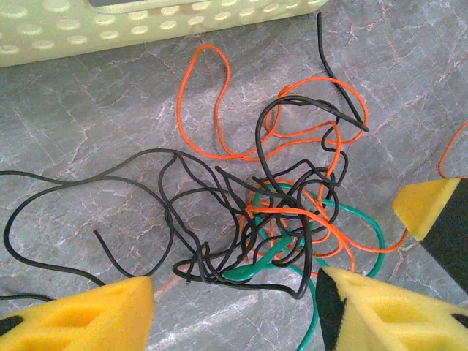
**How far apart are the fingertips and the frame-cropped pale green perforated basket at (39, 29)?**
~5 in.

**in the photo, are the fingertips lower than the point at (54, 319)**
No.

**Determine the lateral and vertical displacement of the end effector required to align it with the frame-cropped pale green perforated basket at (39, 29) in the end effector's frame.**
3 in to the left, 3 in up.

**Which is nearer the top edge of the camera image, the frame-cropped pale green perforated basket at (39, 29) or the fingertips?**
The frame-cropped pale green perforated basket at (39, 29).

